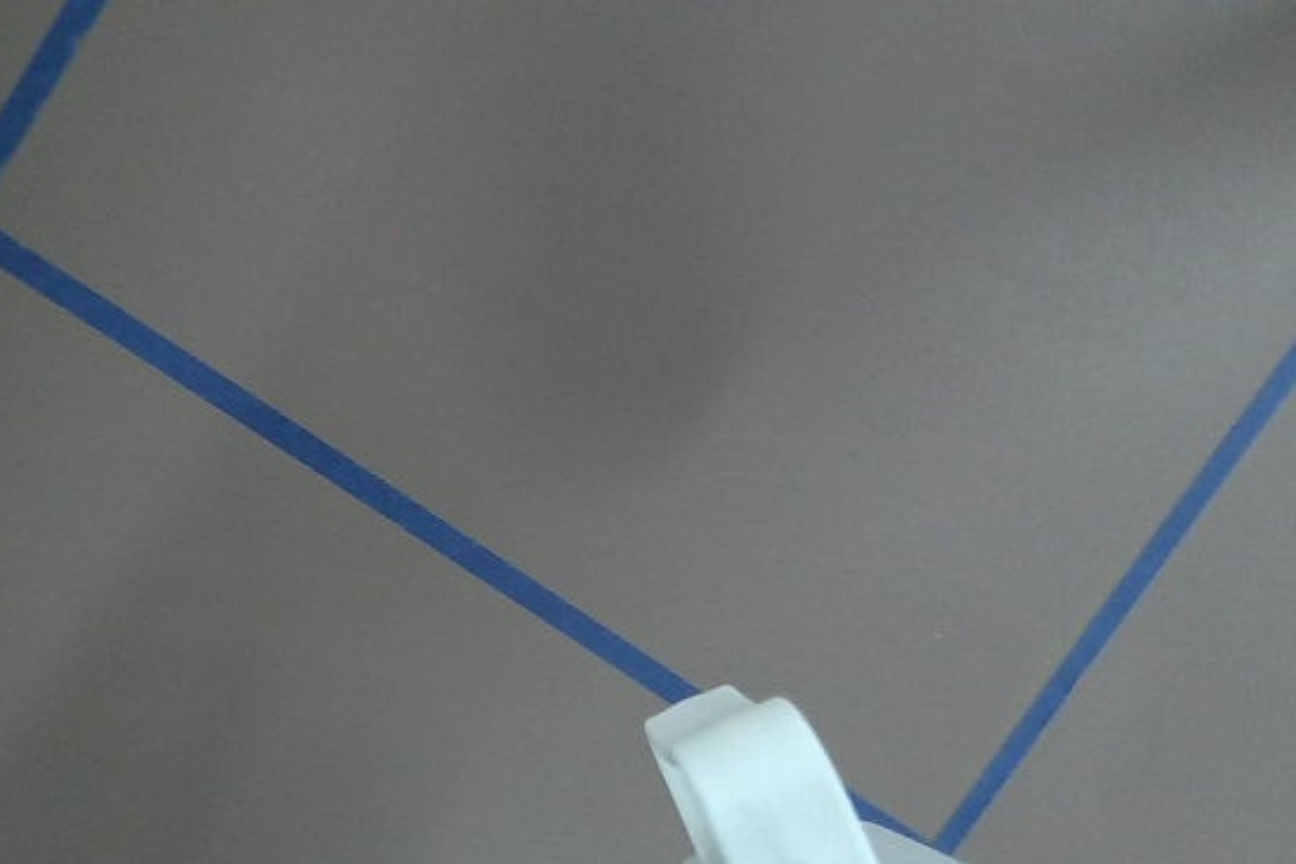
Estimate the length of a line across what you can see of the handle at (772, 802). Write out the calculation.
True span ≈ 2.3 cm
Opposite edges: (693, 841), (835, 772)
Apparent span = √((835 - 693)² + (841 - 772)²) = 158 px
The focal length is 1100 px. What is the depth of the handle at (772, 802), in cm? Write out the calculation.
Depth = focal length × true span / apparent span = 1100 × 2.3 / 158 = 16.0 cm
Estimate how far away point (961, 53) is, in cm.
35.9
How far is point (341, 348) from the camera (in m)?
0.357
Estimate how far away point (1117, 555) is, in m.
0.394
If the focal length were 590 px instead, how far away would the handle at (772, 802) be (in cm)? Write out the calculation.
Depth = focal length × true span / apparent span = 590 × 2.3 / 158 = 8.6 cm
